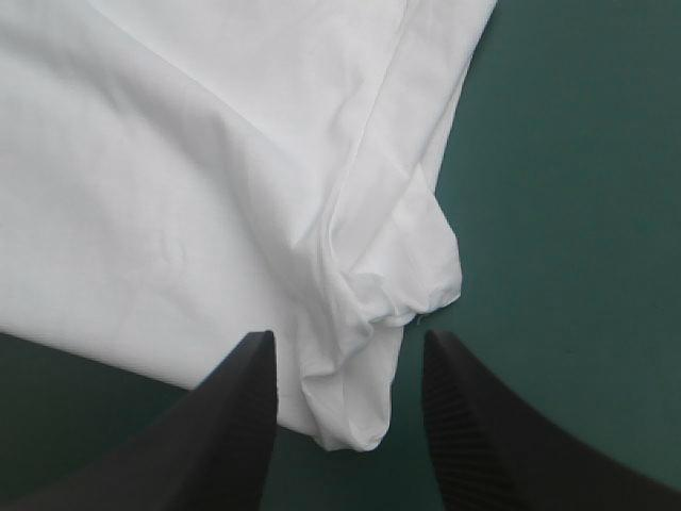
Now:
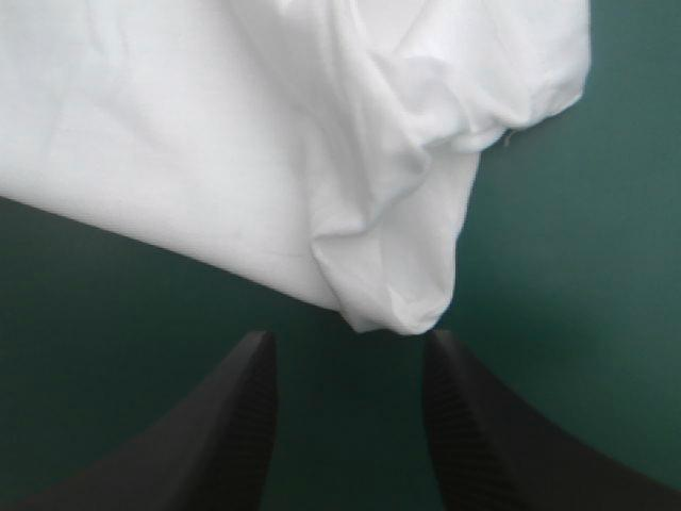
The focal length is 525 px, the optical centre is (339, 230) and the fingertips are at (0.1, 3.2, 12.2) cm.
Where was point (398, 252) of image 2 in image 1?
[354, 393]
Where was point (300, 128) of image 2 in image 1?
[295, 311]
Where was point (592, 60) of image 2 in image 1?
[462, 275]
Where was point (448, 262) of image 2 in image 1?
[386, 400]
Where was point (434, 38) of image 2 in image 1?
[374, 262]
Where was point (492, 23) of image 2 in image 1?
[405, 255]
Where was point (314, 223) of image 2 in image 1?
[302, 369]
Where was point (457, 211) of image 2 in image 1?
[390, 364]
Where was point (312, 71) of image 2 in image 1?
[307, 279]
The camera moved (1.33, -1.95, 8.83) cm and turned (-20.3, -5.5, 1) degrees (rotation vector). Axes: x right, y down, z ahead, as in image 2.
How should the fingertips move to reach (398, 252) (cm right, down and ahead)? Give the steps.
Same point in image 1: (354, 393)
Lens distortion: small
Corrected for the turn = (354, 393) rotated by (20.3, 5.5, -1) degrees = (405, 202)
Disparity in y = 202 - 252 = -50 px
Pixels from centre = 202 - 230 = -28 px
Depth = (focal length * move down - pixels from centre * move ahead) / disparity = (525 * (-1.95) - (-28) * 8.83) / (-50) = (-1023.75 - (-247.24)) / (-50) = -776.51 / (-50) = 15.5 cm
Right of the camera = (x - centre x) * depth / focal length = (398 - 339) * 15.5 / 525 = 1.7 cm
Down from the camera = (y - centre y) * depth / focal length = (252 - 230) * 15.5 / 525 = 0.6 cm
Offset = (right, down, depth) - fingertips = (1.7, 0.6, 15.5) - (0.1, 3.2, 12.2) = (1.6, -2.6, 3.3) cm
Would closing now pinch that exact spot? no
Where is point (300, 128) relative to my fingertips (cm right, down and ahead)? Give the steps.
Same point in image 1: (295, 311)
Lens distortion: small
Corrected for the turn = (295, 311) rotated by (20.3, 5.5, -1) degrees = (346, 123)
Disparity in x = 346 - 300 = 46 px
Pixels from centre = 346 - 339 = 7 px
Depth = (focal length * move right - pixels from centre * move ahead) / disparity = (525 * 1.33 - 7 * 8.83) / 46 = (698.25 - 61.81) / 46 = 636.44 / 46 = 13.8 cm
Right of the camera = (x - centre x) * depth / focal length = (300 - 339) * 13.8 / 525 = -1.0 cm
Down from the camera = (y - centre y) * depth / focal length = (128 - 230) * 13.8 / 525 = -2.7 cm
Offset = (right, down, depth) - fingertips = (-1.0, -2.7, 13.8) - (0.1, 3.2, 12.2) = (-1.1, -5.9, 1.6) cm
Would closing now pinch that exact spot? no
